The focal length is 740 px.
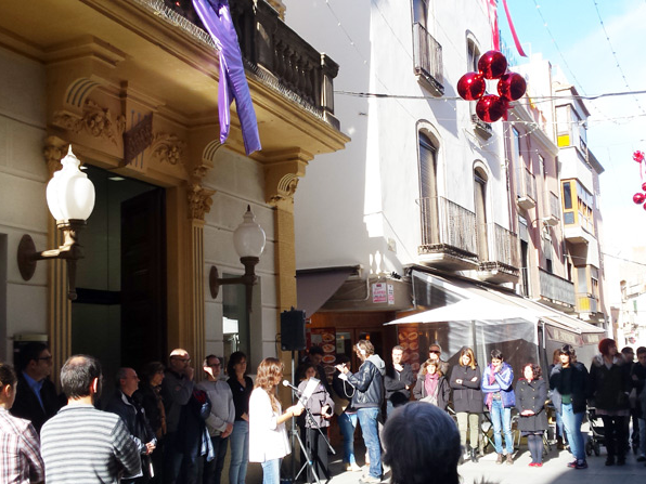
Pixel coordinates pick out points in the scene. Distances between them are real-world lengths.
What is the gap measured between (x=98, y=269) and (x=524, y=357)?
971 centimetres

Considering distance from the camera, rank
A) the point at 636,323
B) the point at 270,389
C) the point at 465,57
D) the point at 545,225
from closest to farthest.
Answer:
1. the point at 270,389
2. the point at 465,57
3. the point at 545,225
4. the point at 636,323

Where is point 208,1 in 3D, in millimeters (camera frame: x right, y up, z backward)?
(-1218, 2571, -8080)

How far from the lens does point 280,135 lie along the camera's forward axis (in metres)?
10.2

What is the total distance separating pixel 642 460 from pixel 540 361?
8.90 feet

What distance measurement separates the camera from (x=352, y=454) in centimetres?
1104

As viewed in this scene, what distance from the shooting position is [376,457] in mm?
9950

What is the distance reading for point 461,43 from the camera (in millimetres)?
18994

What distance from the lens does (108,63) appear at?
23.6 ft

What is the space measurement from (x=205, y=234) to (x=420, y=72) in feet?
25.3

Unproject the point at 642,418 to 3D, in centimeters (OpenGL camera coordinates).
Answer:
(468, -259, -1057)

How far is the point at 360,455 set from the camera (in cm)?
1244

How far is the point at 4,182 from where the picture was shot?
22.3 ft

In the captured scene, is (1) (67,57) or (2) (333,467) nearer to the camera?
(1) (67,57)

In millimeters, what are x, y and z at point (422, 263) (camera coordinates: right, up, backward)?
(2027, -444, -15004)

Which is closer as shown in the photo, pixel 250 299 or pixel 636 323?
pixel 250 299

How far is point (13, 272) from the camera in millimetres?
6803

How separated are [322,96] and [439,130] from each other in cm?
639

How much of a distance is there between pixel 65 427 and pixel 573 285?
98.1 feet

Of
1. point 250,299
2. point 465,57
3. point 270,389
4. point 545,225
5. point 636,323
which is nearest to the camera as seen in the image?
point 270,389

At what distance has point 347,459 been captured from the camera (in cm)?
1116

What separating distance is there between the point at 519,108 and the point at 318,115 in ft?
50.5

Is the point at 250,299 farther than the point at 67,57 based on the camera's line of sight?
Yes
